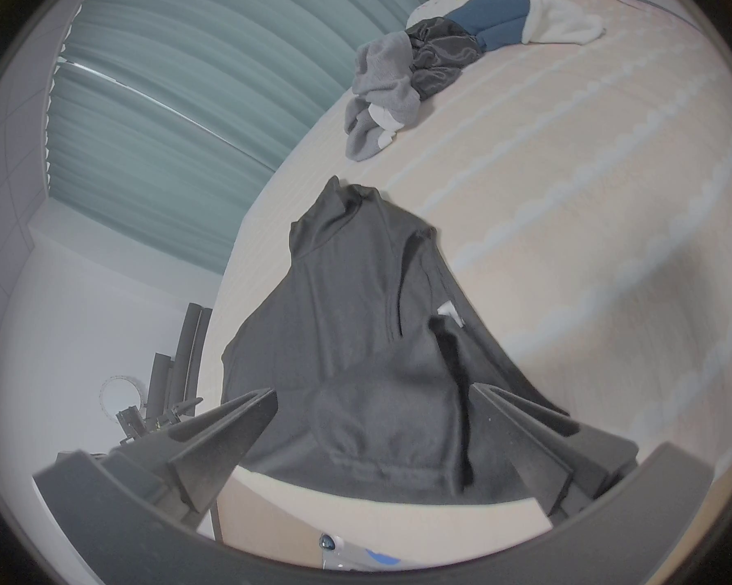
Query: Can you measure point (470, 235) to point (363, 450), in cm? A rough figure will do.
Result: 19cm
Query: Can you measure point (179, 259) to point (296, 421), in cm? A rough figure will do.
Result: 273cm
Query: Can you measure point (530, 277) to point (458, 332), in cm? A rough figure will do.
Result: 6cm
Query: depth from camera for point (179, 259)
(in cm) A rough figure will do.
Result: 194cm
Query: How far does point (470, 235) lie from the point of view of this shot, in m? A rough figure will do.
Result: 0.16m
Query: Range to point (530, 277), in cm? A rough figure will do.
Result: 12cm
